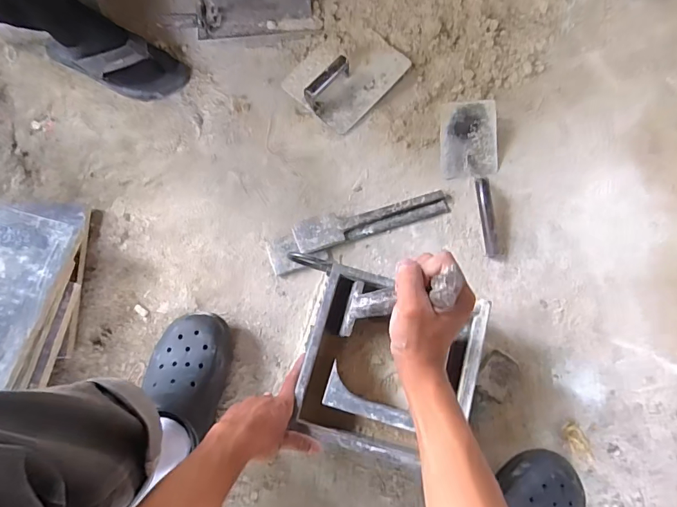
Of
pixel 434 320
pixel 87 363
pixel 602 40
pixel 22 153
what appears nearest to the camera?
pixel 434 320

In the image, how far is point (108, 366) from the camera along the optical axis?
0.681 metres

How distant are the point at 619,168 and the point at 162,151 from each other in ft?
2.785

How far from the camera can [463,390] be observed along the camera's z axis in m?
0.577

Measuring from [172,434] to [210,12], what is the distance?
0.734m

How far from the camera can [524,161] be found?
0.816 meters

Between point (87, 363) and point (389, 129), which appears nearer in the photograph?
point (87, 363)

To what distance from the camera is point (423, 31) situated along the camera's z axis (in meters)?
0.854

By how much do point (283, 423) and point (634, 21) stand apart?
1.131 metres

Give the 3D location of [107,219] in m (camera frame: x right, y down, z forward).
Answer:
(-0.400, -0.060, 0.749)

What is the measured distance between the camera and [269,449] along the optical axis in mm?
505

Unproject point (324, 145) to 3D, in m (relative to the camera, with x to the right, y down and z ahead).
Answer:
(-0.027, -0.203, 0.814)

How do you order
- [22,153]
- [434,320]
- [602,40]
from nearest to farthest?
[434,320] → [22,153] → [602,40]

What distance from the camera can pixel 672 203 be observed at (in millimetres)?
772

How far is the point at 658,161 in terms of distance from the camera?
79.9 cm

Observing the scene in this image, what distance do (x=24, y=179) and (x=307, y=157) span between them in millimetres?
508

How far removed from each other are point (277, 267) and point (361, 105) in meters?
0.360

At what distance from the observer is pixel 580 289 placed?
0.735 metres

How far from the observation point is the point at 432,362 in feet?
1.223

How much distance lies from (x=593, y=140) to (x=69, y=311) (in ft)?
3.146

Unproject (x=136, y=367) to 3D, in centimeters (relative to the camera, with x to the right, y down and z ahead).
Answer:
(-32.0, 18.1, 68.6)

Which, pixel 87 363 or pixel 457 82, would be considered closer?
pixel 87 363
